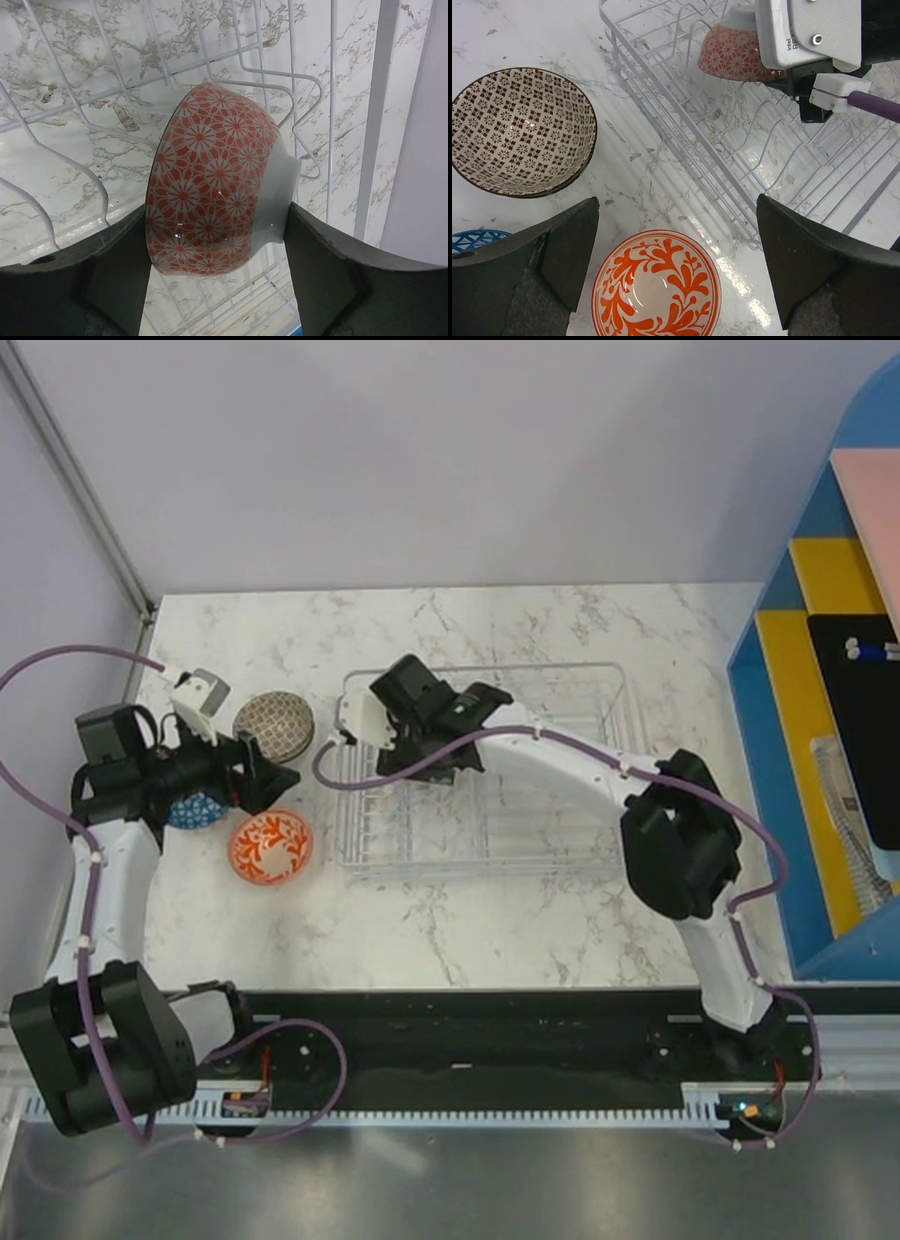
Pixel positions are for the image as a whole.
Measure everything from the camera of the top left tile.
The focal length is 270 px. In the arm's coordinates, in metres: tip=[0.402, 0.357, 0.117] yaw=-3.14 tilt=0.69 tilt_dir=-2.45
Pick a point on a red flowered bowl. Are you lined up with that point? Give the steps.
Red flowered bowl: at (210, 189)
Spot straight below the gripper: (219, 206)
Error right in the picture ~ -0.018 m
Error up in the picture ~ 0.027 m
Picture right, in the arm's axes = (cos(yaw), sin(yaw)) = (cos(-3.14), sin(-3.14)) = (-1.000, -0.002)
Picture up, in the arm's axes = (-sin(yaw), cos(yaw)) = (0.002, -1.000)
Move = error right * picture right + error up * picture up = -0.018 * (-1.000, -0.002) + 0.027 * (0.002, -1.000) = (0.018, -0.027) m
Target = tip + move = (0.402, 0.357) + (0.018, -0.027) = (0.420, 0.330) m
Length of the move = sqrt(0.018**2 + (-0.027)**2) = 0.032 m
Lined up (within 0.02 m)? 0.032 >= 0.02, so no
